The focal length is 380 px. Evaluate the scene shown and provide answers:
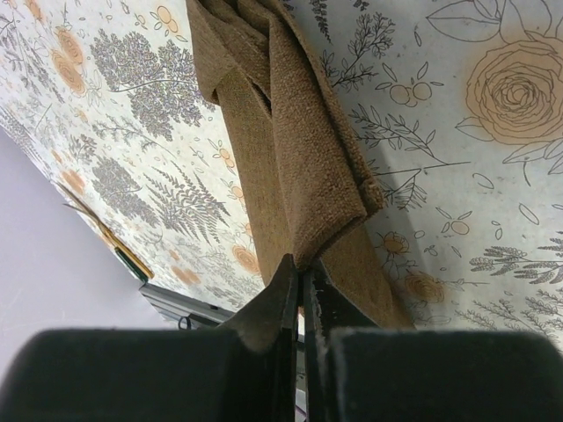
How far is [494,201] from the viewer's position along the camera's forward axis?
0.556 feet

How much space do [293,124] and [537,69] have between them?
0.288ft

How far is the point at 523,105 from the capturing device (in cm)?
13.7

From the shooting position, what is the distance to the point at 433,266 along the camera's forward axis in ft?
0.733

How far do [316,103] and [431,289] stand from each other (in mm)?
157

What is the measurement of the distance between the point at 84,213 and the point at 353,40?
23.23 inches

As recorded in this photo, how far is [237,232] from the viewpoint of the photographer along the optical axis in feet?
1.162

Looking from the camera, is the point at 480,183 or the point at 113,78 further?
the point at 113,78

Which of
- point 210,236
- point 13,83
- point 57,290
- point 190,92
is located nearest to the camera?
point 190,92

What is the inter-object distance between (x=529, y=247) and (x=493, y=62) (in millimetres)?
91

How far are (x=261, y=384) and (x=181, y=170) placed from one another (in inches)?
12.25

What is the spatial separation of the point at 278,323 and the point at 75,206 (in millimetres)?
692

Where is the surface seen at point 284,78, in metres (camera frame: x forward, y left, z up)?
(0.149, -0.001, 0.052)

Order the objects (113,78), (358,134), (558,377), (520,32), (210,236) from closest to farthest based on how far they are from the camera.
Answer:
1. (558,377)
2. (520,32)
3. (358,134)
4. (113,78)
5. (210,236)

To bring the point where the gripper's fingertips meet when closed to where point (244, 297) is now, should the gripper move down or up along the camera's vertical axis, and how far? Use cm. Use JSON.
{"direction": "down", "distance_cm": 8.4}

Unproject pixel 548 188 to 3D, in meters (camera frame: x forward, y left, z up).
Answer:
(0.150, -0.111, 0.009)

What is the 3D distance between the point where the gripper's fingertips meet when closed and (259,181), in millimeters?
72

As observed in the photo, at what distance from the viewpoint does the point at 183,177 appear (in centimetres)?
34.9

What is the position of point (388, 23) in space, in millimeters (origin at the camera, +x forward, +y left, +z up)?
(149, -43, 75)

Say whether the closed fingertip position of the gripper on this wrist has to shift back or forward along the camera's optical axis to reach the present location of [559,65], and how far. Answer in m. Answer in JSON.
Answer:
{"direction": "back", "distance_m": 0.026}

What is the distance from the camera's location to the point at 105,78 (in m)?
0.321

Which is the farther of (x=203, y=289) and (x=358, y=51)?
(x=203, y=289)

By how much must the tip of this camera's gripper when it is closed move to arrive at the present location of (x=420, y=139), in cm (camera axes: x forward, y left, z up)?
(2.4, -5.6, 5.3)

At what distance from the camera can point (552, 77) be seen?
126 millimetres

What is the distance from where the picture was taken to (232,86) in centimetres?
19.8

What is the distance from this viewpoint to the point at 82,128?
0.423m
